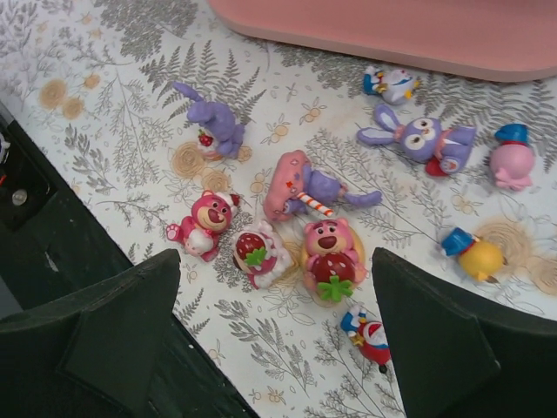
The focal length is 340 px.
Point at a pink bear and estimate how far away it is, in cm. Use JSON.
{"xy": [213, 211], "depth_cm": 29.6}
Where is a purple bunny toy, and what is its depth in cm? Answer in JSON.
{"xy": [446, 150], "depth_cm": 26.5}
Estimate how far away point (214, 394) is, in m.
0.295
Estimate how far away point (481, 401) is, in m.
0.069
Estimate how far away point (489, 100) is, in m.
0.294
